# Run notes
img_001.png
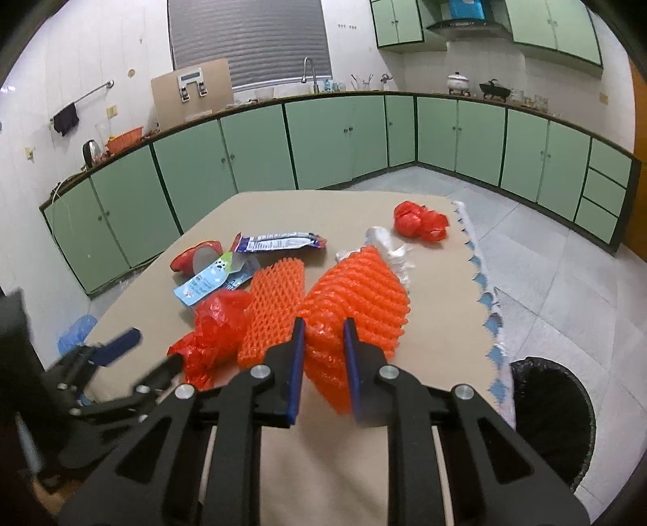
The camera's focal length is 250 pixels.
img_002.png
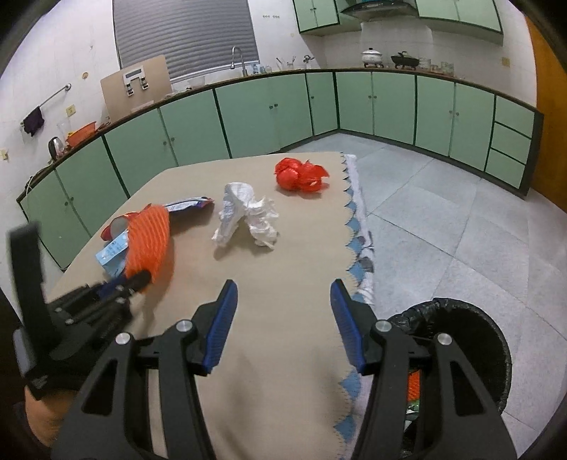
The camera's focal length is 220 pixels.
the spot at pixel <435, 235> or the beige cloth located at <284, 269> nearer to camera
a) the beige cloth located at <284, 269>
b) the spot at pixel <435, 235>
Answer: a
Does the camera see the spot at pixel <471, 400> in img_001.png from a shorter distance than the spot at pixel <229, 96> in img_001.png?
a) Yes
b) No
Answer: a
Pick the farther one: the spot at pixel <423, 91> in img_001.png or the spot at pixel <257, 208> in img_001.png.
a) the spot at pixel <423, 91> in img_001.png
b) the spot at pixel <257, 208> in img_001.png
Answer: a
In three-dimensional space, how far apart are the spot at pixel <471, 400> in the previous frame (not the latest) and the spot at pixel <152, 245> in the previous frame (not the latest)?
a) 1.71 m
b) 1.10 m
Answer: a
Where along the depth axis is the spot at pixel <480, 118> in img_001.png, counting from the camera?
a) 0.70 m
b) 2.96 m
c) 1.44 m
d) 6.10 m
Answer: c
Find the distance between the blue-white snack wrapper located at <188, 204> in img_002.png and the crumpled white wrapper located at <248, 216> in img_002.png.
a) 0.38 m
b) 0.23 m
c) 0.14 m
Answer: c
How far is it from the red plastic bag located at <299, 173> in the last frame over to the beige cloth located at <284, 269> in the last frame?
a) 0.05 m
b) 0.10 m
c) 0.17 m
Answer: c
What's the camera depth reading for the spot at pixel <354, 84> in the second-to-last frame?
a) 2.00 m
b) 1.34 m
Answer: a
